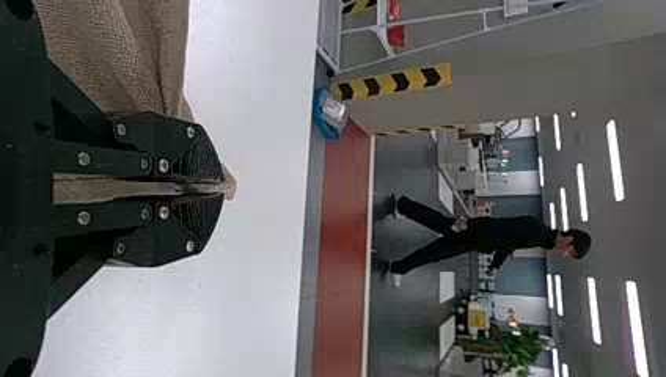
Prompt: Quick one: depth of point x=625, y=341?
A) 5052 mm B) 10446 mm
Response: A)

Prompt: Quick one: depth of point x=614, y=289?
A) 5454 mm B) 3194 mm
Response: A)

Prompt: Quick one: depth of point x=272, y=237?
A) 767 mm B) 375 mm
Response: B)

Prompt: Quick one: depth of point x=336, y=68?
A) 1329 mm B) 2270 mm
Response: B)

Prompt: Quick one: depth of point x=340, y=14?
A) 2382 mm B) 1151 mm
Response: A)

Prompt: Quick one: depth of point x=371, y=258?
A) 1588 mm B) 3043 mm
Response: B)

